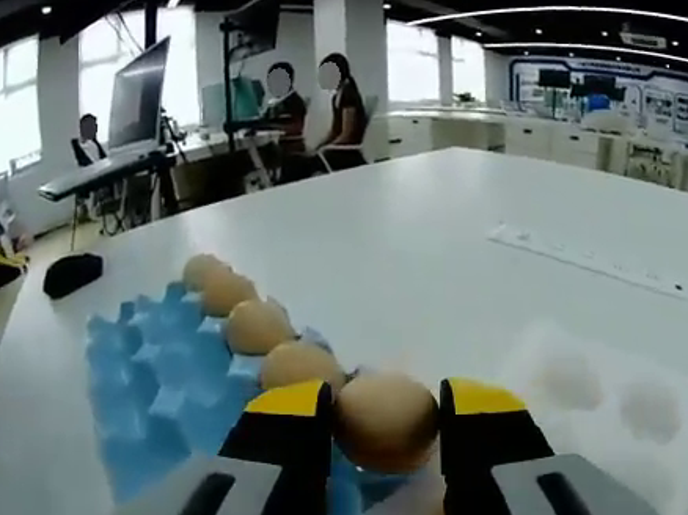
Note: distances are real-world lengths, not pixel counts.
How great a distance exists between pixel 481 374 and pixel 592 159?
7.904 ft

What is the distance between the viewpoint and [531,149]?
2142mm

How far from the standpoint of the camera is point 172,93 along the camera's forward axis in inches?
139.46

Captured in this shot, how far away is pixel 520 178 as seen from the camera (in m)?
0.610

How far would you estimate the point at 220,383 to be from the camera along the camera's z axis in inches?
6.19

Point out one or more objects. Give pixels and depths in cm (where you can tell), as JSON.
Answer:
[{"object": "egg", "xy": [385, 420], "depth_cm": 9.2}, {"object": "clear tray", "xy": [663, 449]}]

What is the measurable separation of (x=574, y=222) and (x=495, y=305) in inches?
10.05

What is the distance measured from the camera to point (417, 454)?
0.091m

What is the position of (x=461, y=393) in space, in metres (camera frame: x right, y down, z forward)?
(0.035, 0.043, 0.092)

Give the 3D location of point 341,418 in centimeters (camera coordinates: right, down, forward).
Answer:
(-0.2, 5.2, 9.9)

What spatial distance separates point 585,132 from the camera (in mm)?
1761

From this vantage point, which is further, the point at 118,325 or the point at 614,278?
the point at 614,278

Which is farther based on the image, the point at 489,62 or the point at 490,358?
the point at 489,62

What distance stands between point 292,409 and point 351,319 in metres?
0.172

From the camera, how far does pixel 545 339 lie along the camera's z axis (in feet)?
0.544

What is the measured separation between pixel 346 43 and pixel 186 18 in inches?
89.38

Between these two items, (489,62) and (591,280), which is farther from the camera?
(489,62)

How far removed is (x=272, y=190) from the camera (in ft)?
2.104
